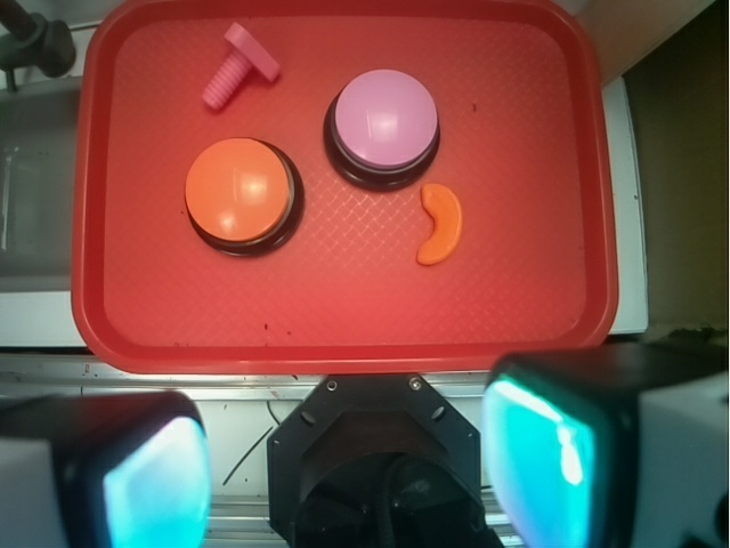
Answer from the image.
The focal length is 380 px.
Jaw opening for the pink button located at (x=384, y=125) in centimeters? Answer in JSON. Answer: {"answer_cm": 7.2}
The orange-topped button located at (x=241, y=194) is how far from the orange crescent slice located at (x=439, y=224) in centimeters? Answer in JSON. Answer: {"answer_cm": 14.4}
